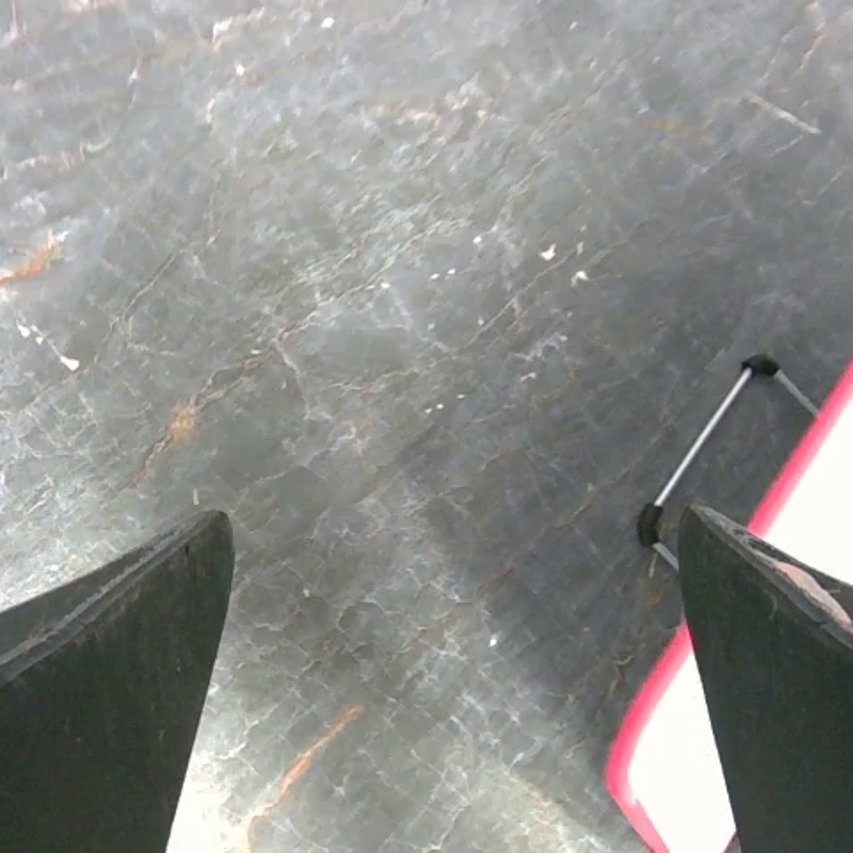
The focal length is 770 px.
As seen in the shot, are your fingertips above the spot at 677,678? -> Yes.
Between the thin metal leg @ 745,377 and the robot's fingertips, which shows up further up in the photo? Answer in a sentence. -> The thin metal leg @ 745,377 is further up in the photo.
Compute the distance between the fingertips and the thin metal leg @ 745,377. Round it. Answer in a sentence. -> Distance is 41 centimeters.
